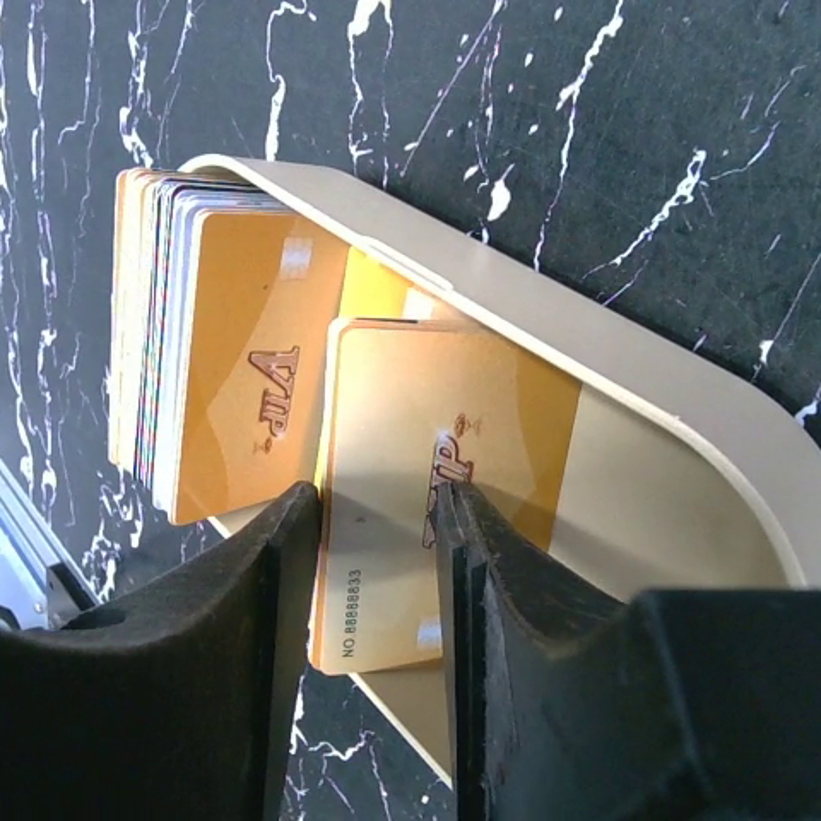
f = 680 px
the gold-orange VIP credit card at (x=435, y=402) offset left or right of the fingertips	1.2cm to the right.
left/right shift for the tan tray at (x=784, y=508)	5.9cm to the right.
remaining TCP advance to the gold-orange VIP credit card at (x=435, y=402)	0.6cm.
